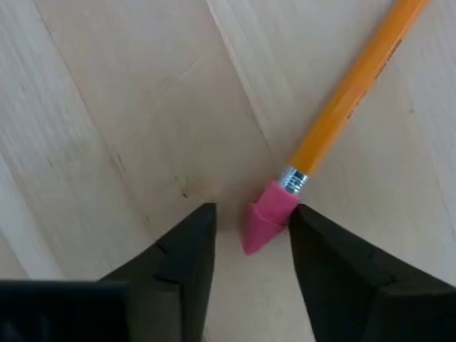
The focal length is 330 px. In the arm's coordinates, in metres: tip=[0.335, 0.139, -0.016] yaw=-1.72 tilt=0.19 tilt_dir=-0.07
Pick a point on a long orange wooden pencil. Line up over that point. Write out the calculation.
Long orange wooden pencil: at (358, 83)
Where the gripper would land: (254, 219)
Offset right in the picture ≈ 0.027 m
Offset up in the picture ≈ 0.043 m
Picture right, in the arm's axes = (cos(yaw), sin(yaw)) = (cos(-1.72), sin(-1.72)) = (-0.149, -0.989)
Picture up, in the arm's axes = (-sin(yaw), cos(yaw)) = (0.989, -0.149)
Move = offset right × picture right + offset up × picture up = 0.027 × (-0.149, -0.989) + 0.043 × (0.989, -0.149) = (0.039, -0.033) m
Target = tip + move = (0.335, 0.139) + (0.039, -0.033) = (0.374, 0.106) m
Length of the move = √(0.039² + (-0.033)²) = 0.051 m
Lined up to begin with (within 0.02 m)? 0.051 ≥ 0.02, so no
